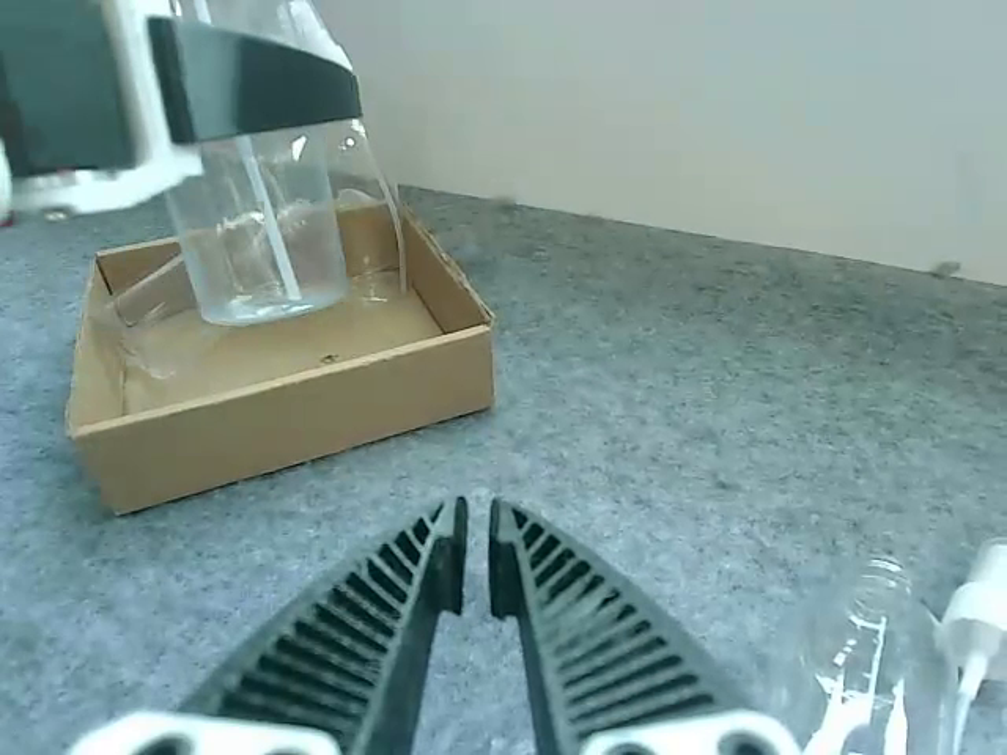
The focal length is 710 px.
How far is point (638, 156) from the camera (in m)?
0.432
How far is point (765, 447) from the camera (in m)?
0.284
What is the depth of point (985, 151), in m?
0.352
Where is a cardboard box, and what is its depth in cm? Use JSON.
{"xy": [285, 412], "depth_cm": 26.2}
